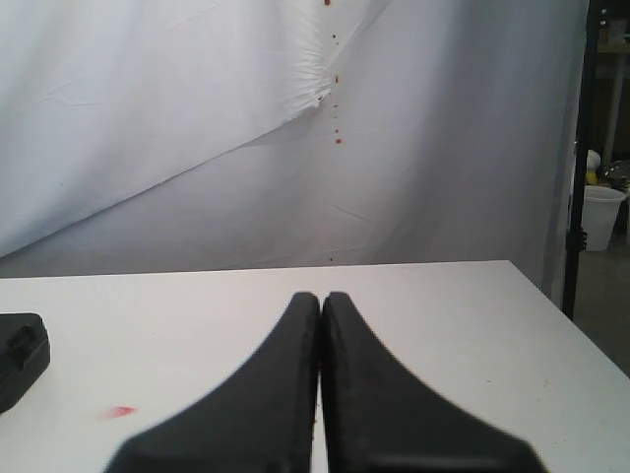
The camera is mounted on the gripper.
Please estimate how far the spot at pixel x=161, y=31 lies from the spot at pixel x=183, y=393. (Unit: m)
0.647 m

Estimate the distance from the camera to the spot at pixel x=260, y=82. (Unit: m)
0.888 m

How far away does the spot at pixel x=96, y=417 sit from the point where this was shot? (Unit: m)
0.427 m

